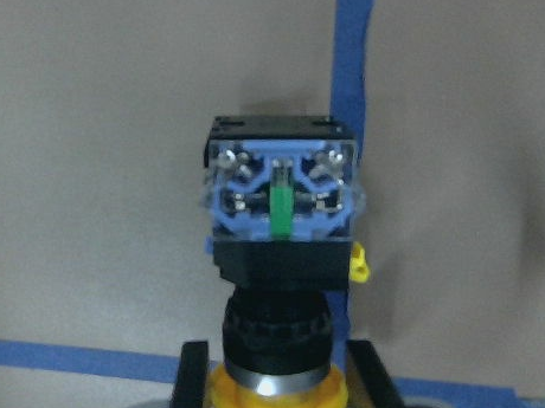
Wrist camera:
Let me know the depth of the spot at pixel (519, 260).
About 16.5 cm.
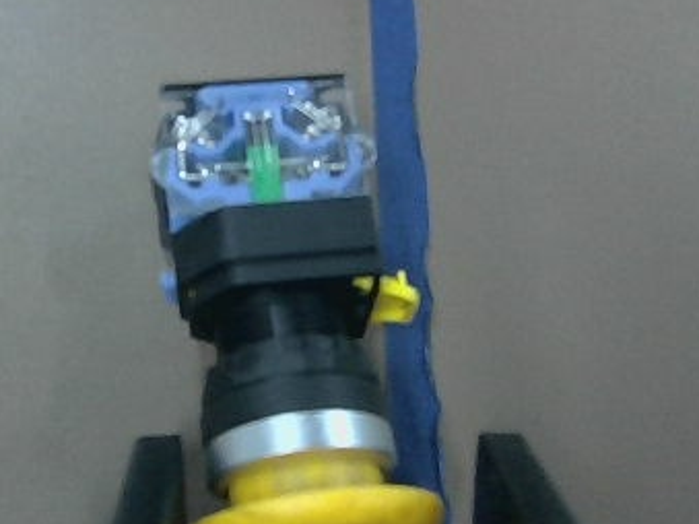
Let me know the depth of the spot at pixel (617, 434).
About 17.7 cm.
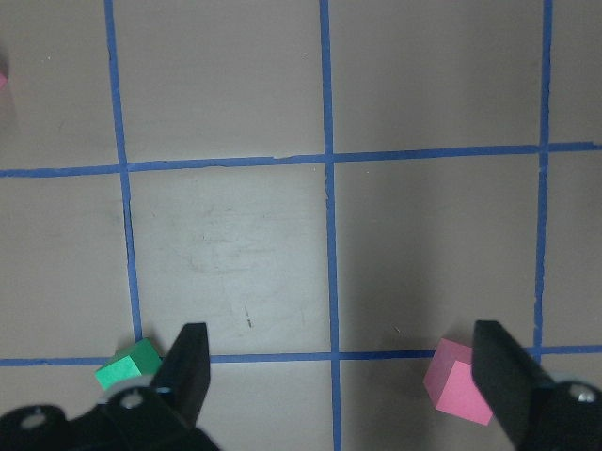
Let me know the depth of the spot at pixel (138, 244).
About 51.9 cm.
